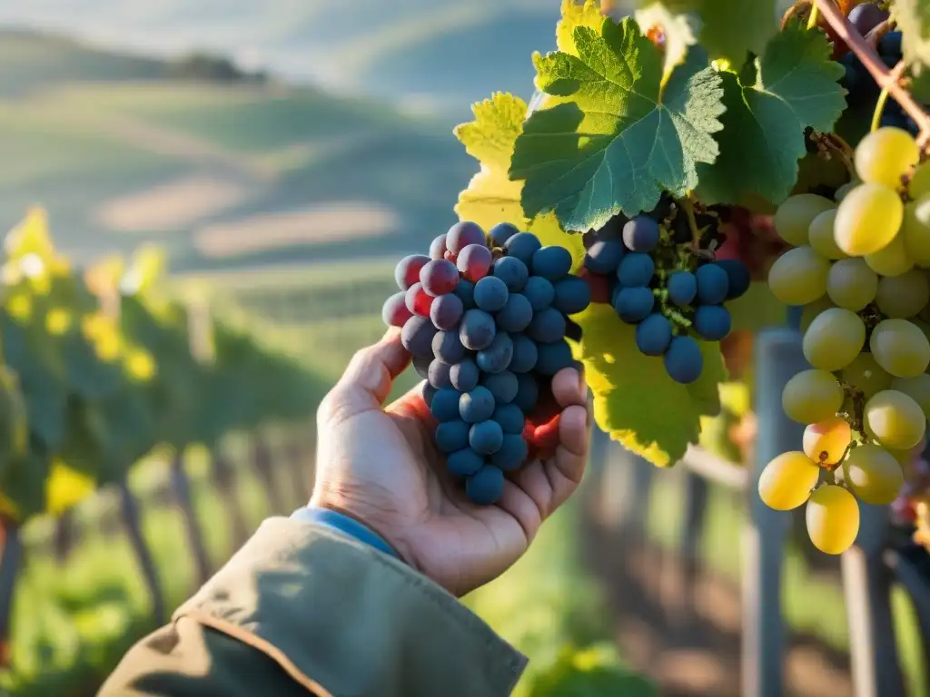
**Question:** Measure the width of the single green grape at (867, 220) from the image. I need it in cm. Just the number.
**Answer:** 2

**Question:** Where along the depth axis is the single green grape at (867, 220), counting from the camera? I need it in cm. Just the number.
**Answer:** 40

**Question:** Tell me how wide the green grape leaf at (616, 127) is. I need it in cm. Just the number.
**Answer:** 9

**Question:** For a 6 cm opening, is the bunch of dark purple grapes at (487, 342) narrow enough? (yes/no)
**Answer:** no

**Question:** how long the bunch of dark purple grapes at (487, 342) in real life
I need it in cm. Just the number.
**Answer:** 12

